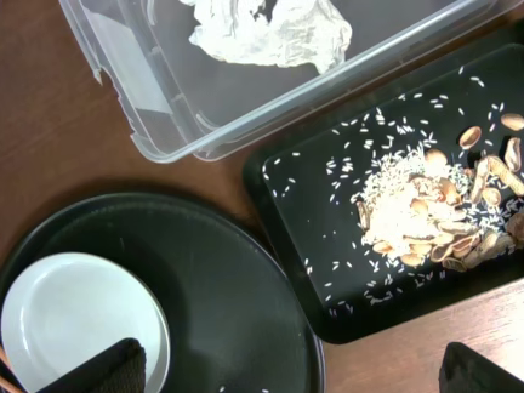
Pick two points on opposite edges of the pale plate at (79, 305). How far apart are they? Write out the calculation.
Physical size ≈ 17.8 cm
Opposite edges: (1, 316), (167, 337)
Apparent size = √((167 - 1)² + (337 - 316)²) = 167 px
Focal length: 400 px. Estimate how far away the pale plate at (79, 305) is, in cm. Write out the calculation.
Depth = focal length × physical size / apparent size = 400 × 17.8 / 167 = 42.6 cm
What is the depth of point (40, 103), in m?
0.393
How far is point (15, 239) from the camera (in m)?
0.419
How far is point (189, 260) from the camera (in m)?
0.390
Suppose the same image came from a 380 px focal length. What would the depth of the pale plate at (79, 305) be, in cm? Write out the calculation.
Depth = focal length × physical size / apparent size = 380 × 17.8 / 167 = 40.5 cm
